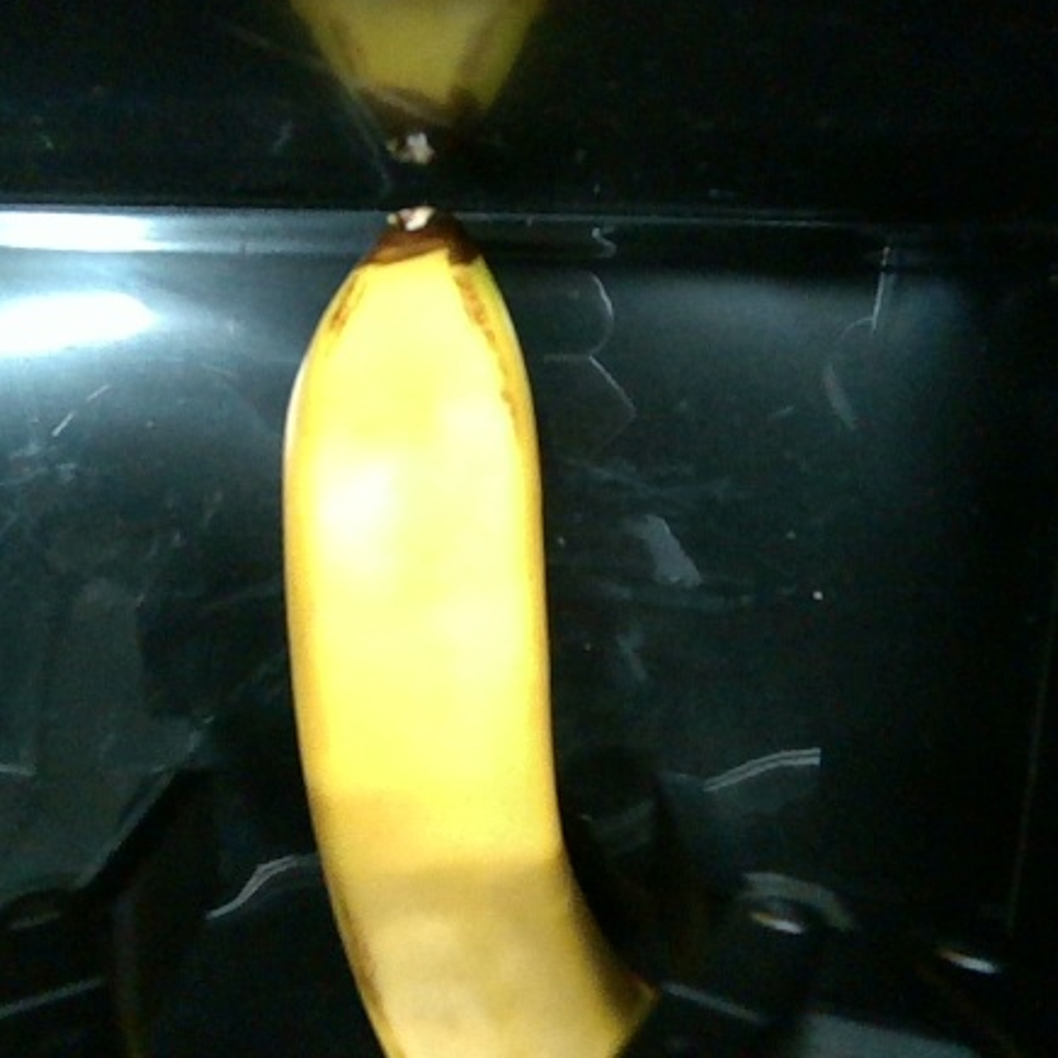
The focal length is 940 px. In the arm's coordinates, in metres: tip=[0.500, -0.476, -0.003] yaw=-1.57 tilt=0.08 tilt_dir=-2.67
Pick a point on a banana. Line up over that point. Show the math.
Banana: pixel (476, 950)
Spot straight below the gripper: (434, 841)
Error right in the picture ~ 0.007 m
Error up in the picture ~ 0.008 m (as if seen from straight overhead; perspective puts the point's pixel below the landing spot)
Picture right, in the arm's axes = (cos(yaw), sin(yaw)) = (cos(-1.57), sin(-1.57)) = (0.001, -1.000)
Picture up, in the arm's axes = (-sin(yaw), cos(yaw)) = (1.000, 0.001)
Move = error right * picture right + error up * picture up = 0.007 * (0.001, -1.000) + 0.008 * (1.000, 0.001) = (0.008, -0.007) m
New position = tip + move = (0.500, -0.476) + (0.008, -0.007) = (0.508, -0.483) m
Length of the move = sqrt(0.008**2 + (-0.007)**2) = 0.011 m
Lined up before the move (within 0.02 m)? 0.011 < 0.02, so yes
